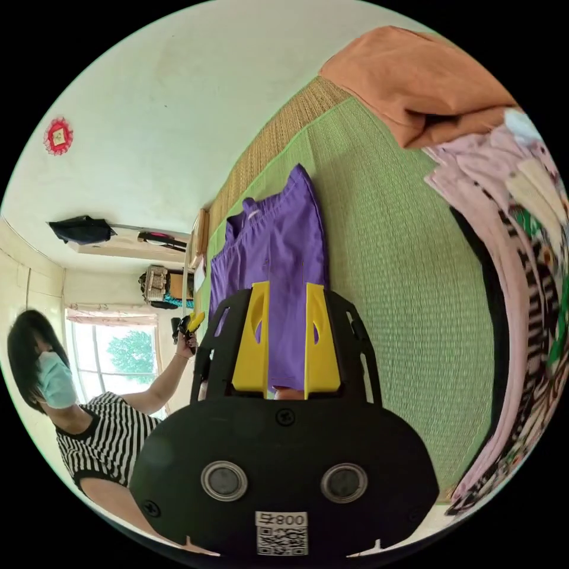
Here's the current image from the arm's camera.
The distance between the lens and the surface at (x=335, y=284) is 225 mm.
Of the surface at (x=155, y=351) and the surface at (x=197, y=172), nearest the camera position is the surface at (x=197, y=172).
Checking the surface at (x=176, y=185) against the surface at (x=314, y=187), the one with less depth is the surface at (x=314, y=187).
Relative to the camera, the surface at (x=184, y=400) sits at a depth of 2427 mm.
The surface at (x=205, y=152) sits 535 mm from the camera.
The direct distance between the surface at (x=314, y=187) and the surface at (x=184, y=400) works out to 3794 mm.
